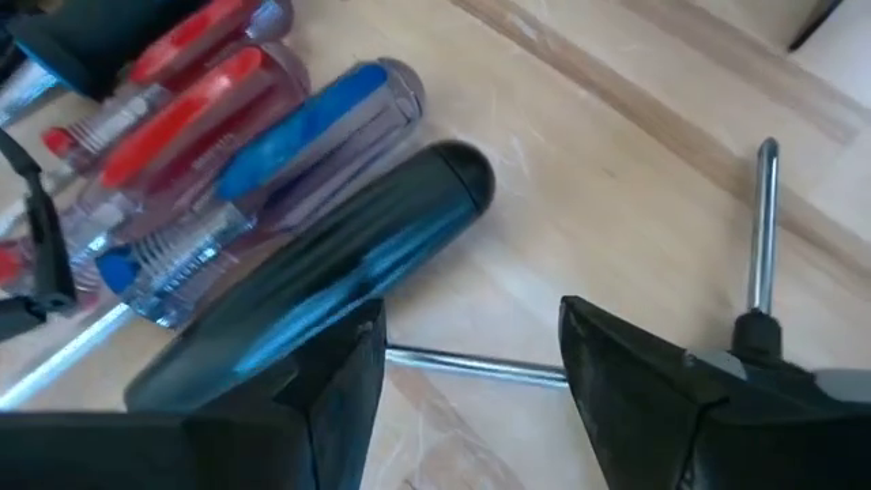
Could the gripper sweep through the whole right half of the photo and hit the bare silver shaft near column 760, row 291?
yes

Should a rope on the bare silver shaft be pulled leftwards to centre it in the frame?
yes

